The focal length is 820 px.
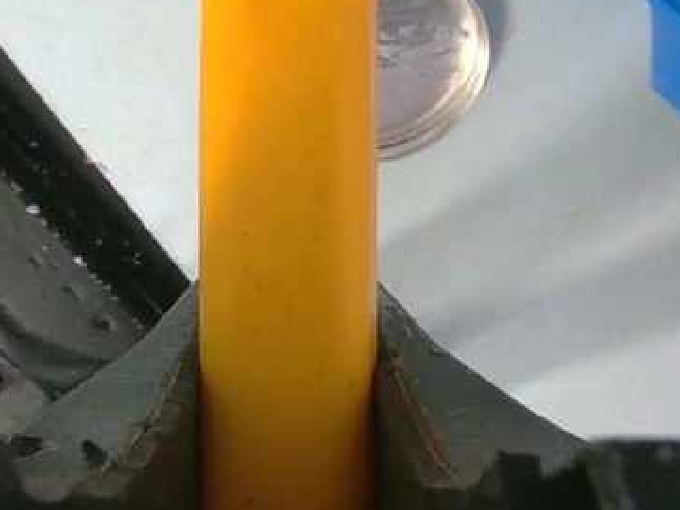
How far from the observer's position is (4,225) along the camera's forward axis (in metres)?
0.327

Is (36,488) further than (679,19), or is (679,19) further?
(679,19)

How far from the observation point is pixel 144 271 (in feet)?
1.230

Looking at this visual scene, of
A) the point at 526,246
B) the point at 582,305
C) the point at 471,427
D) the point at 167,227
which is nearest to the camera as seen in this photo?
the point at 471,427

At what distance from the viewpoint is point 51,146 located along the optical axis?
1.073 ft

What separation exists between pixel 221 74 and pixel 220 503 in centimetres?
5.3

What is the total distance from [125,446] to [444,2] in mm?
268

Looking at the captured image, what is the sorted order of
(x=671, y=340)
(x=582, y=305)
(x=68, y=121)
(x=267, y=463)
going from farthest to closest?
(x=671, y=340) > (x=582, y=305) > (x=68, y=121) > (x=267, y=463)

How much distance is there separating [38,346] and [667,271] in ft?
1.065

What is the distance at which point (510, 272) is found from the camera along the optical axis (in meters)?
0.419

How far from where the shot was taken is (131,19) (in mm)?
287

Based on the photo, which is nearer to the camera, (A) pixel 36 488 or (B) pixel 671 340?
(A) pixel 36 488

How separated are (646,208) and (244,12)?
1.169ft

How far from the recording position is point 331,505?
0.102 meters

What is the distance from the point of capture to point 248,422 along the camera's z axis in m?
0.101

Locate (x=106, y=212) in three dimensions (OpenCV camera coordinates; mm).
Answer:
(-103, -19, 351)

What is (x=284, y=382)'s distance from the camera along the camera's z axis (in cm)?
10.0

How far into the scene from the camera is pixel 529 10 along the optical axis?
32.5 cm

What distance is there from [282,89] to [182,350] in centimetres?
3.6

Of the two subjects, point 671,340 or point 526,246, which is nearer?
point 526,246

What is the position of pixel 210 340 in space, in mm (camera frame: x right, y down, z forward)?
(-16, 11, 101)

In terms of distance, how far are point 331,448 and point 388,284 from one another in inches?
11.97

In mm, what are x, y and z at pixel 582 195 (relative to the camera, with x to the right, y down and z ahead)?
(116, -29, 397)
